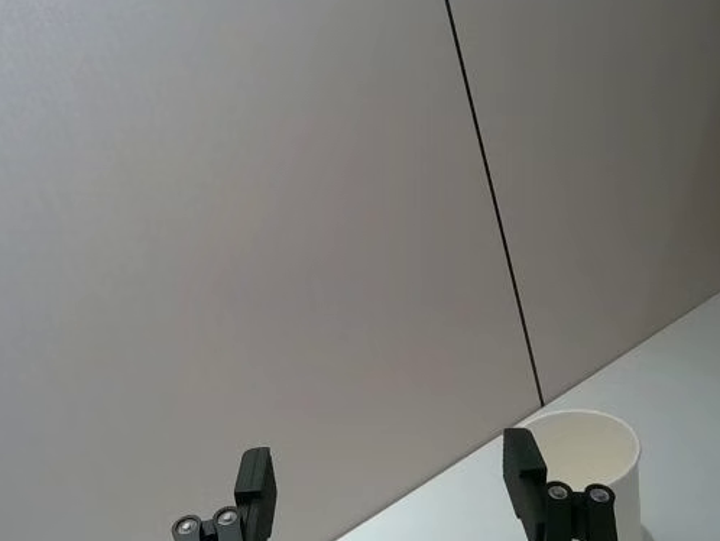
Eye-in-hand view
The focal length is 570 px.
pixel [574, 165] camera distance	60cm.
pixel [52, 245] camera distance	39cm.
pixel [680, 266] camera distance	70cm.
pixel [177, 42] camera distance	41cm.
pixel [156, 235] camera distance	42cm.
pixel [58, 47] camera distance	38cm.
